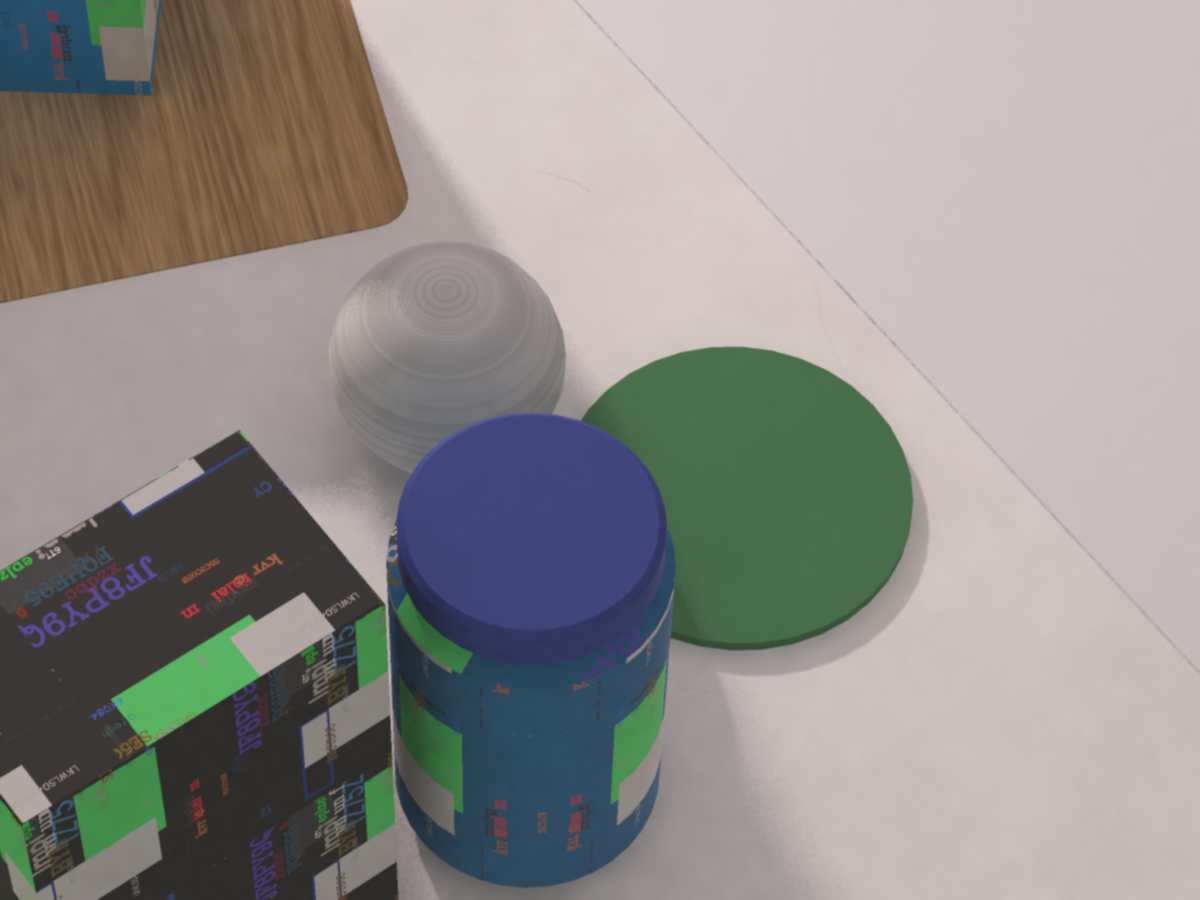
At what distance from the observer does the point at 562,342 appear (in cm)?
107.2

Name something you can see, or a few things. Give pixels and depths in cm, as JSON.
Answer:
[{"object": "ball", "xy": [442, 348], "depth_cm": 104.4}, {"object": "jar", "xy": [529, 648], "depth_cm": 91.9}]

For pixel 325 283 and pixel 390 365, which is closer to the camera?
pixel 390 365

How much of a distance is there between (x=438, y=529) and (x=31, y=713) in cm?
12.1

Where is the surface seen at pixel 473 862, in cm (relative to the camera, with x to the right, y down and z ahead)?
(-3.3, 10.9, 101.1)

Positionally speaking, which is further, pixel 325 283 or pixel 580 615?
pixel 325 283

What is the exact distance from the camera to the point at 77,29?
1.14 m

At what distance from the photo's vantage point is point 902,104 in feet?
7.35

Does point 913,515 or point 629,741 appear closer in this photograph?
point 629,741

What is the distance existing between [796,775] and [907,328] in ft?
3.69

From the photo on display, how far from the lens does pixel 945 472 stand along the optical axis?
1101 millimetres

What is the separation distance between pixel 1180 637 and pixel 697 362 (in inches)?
38.56

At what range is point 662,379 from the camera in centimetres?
111.1

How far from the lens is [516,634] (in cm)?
91.6

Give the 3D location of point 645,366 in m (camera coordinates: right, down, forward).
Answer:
(0.013, -0.024, 1.114)

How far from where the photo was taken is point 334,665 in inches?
34.71

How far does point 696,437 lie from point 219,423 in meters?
0.14

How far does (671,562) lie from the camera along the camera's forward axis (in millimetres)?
949
